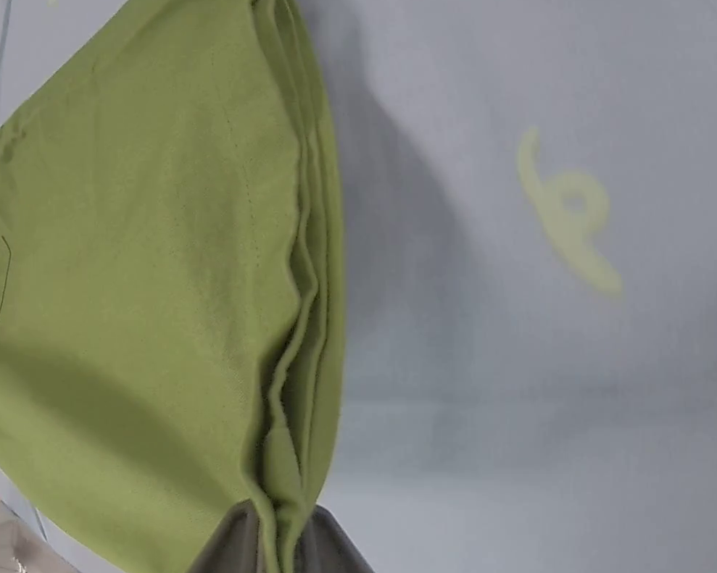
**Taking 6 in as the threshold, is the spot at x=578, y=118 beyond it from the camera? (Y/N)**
N.

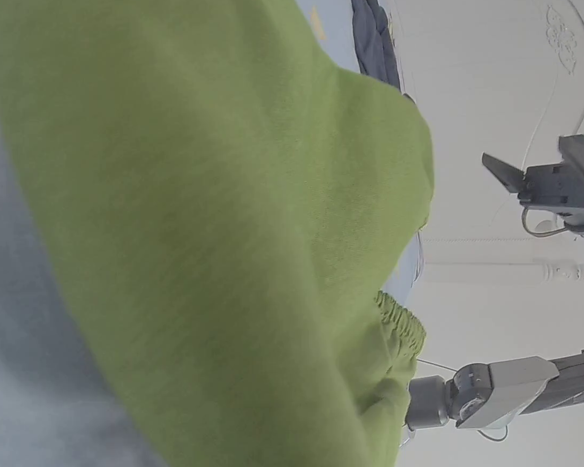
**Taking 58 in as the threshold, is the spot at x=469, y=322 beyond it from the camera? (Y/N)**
N.

